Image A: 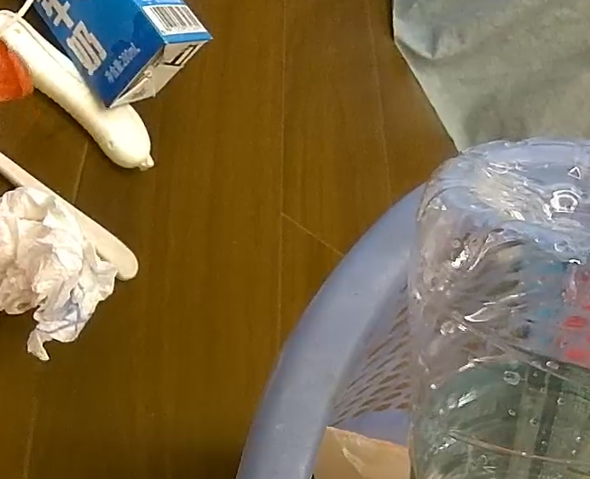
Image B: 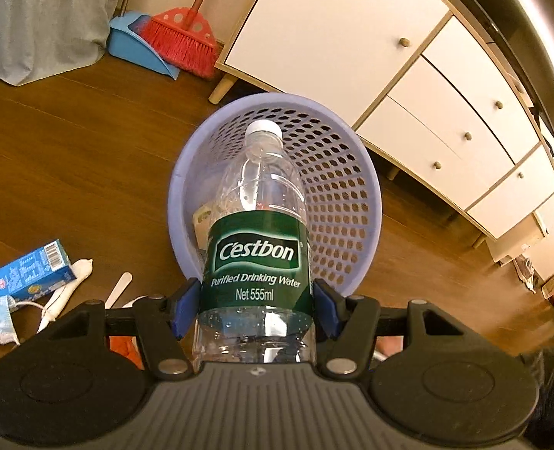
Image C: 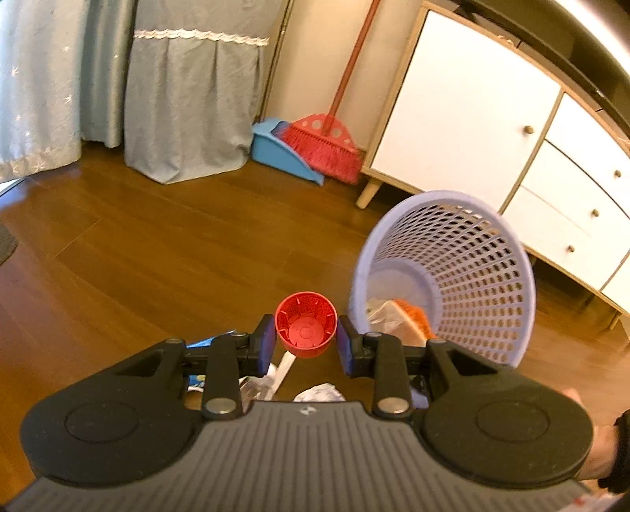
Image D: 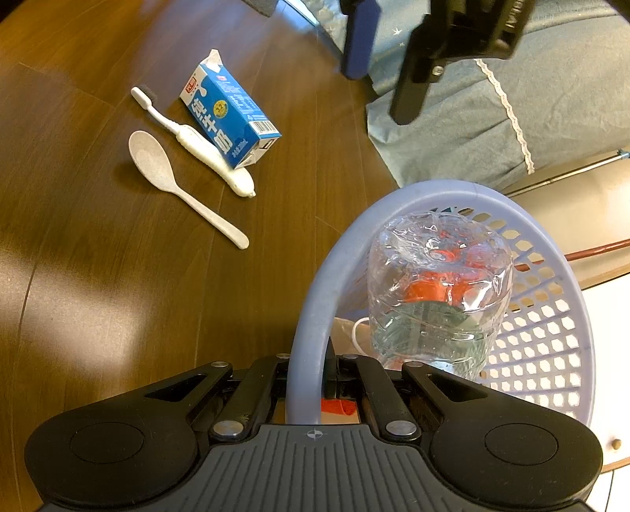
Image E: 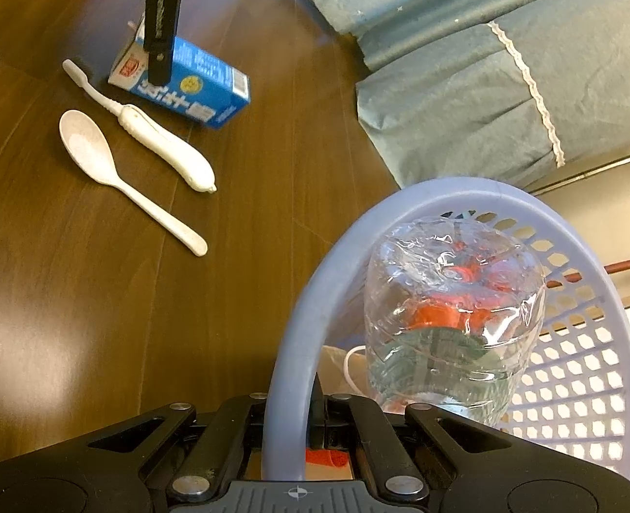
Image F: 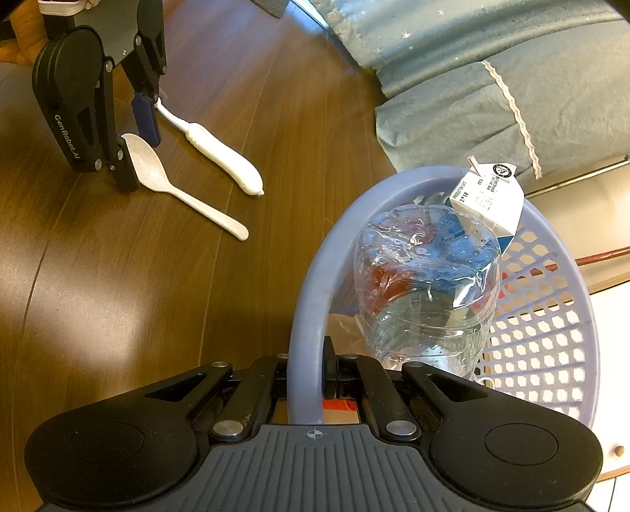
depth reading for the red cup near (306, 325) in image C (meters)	0.158
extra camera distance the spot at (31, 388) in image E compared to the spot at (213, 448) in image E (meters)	0.086
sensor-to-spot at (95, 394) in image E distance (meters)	0.189
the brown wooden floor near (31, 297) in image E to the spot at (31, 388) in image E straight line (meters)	0.058
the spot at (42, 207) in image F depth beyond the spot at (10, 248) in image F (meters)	0.025
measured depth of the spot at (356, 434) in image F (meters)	0.058
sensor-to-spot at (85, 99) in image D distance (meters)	0.226
